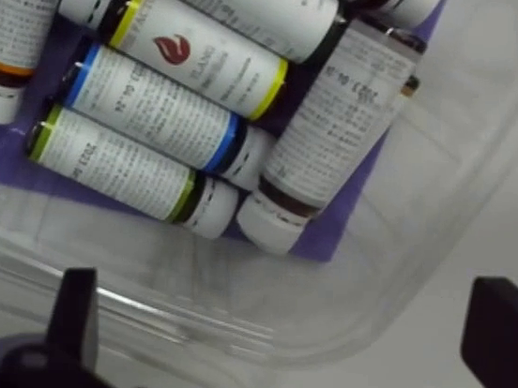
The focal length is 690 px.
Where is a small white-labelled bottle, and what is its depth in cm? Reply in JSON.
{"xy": [83, 151], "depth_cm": 23.2}
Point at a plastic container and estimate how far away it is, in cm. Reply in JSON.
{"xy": [284, 310], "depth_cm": 29.1}
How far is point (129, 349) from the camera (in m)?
0.298
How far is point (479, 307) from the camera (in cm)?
15.5
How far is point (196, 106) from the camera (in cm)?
22.8
